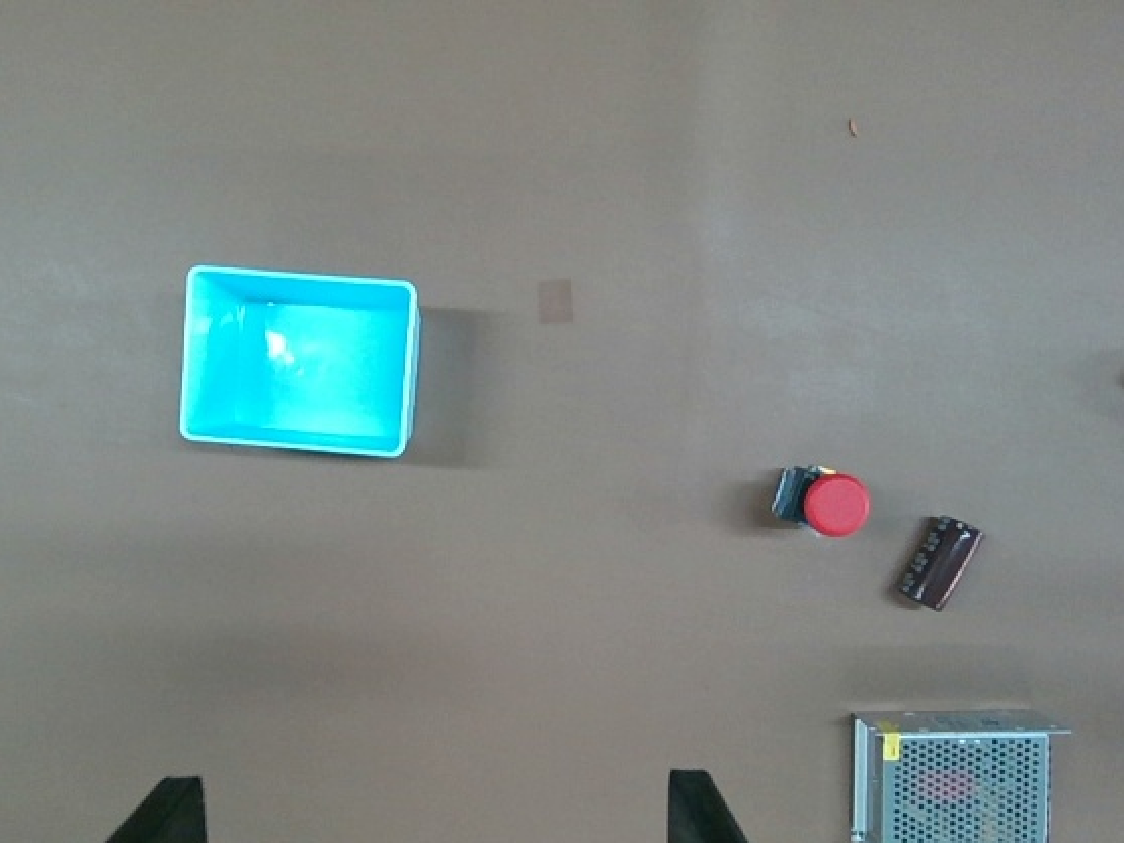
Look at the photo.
The red button located at <837, 505> — depth? Use a full sentence. -> The camera is separated from the red button located at <837, 505> by 18.6 inches.
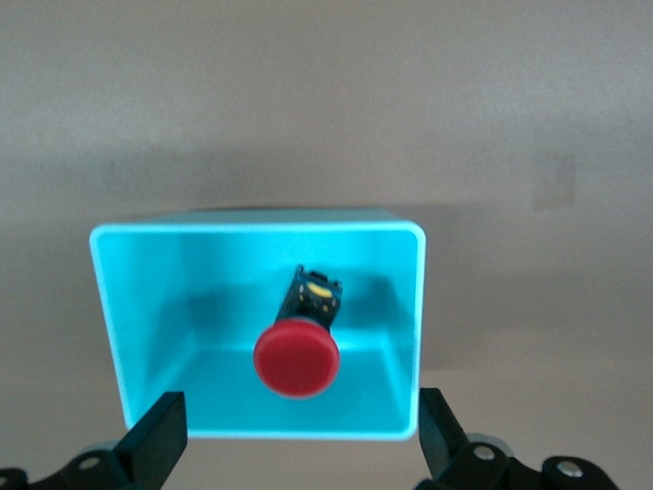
The red button located at <296, 352> — depth? Use a full sentence. -> The camera is separated from the red button located at <296, 352> by 6.7 inches.
